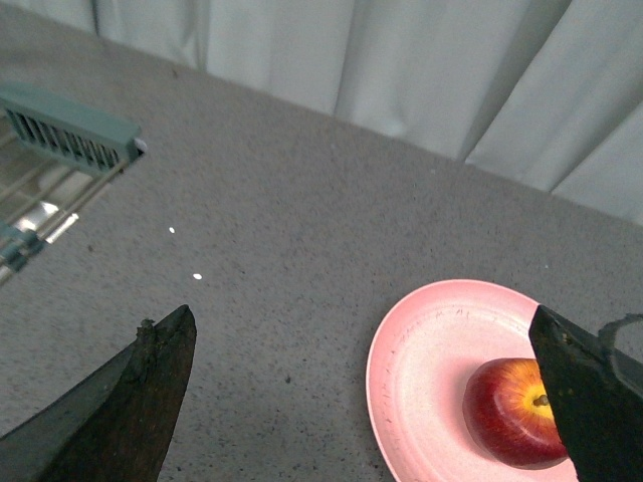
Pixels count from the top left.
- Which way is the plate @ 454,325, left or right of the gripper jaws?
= right
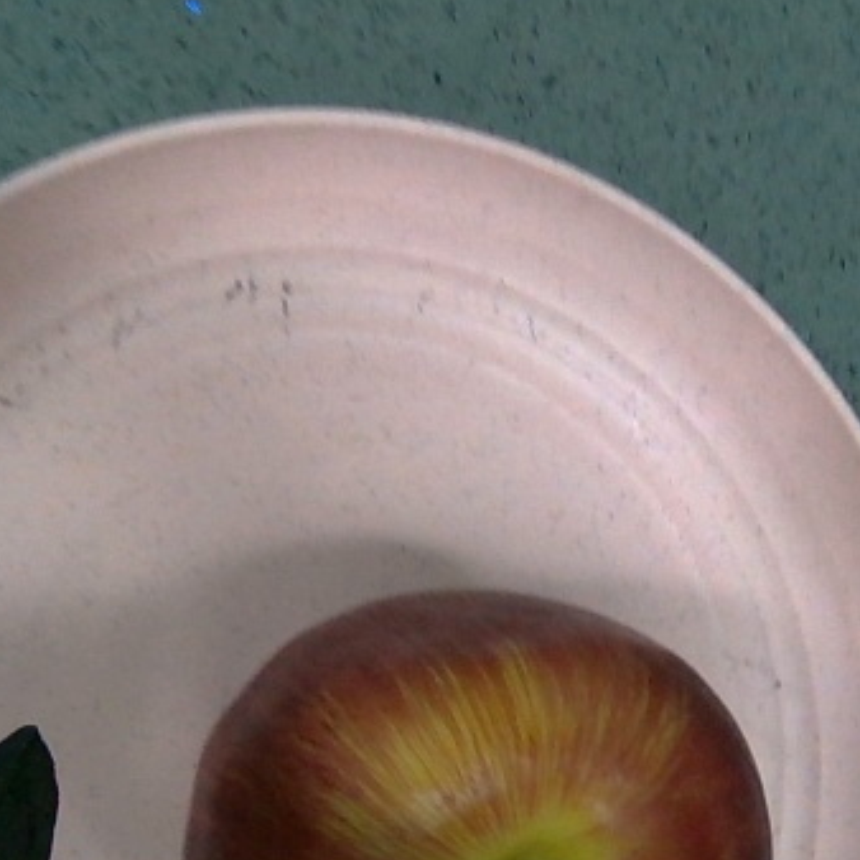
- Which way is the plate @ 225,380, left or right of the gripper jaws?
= left
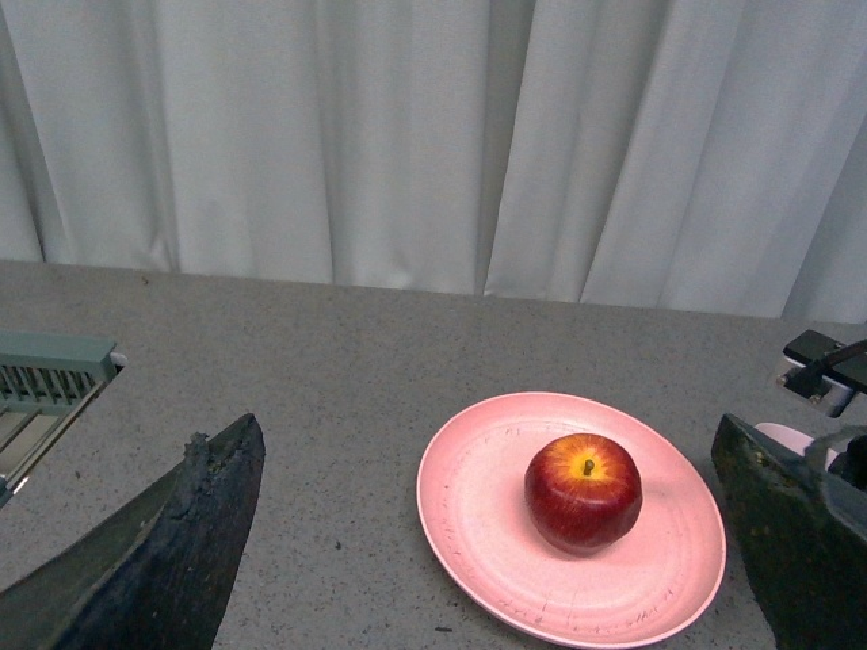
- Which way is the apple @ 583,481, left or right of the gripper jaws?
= right
